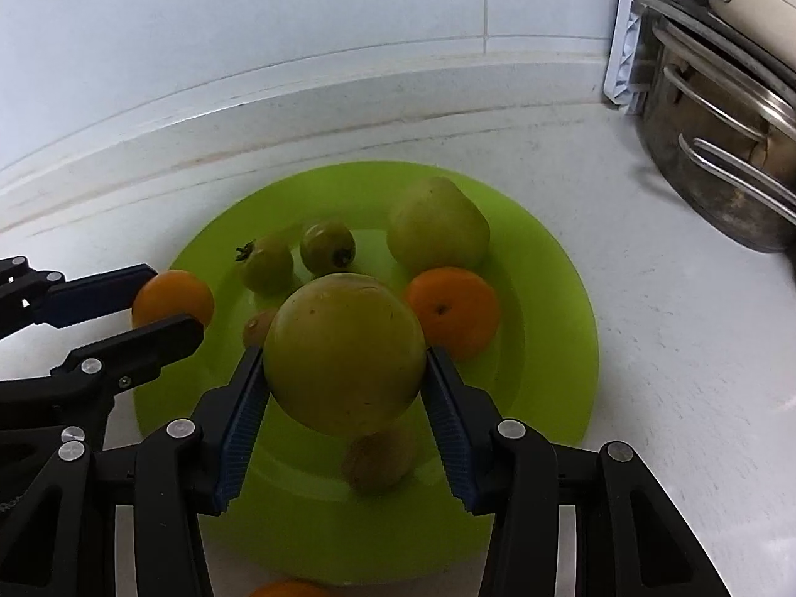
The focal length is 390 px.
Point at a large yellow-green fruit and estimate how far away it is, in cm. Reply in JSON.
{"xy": [346, 352], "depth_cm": 9.3}
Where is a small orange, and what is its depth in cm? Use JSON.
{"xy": [453, 312], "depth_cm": 14.3}
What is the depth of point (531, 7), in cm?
24.3
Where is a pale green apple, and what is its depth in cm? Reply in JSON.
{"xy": [437, 224], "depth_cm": 16.6}
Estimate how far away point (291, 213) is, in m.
0.226
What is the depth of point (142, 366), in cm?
11.2
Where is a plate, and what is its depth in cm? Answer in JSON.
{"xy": [547, 384], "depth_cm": 13.9}
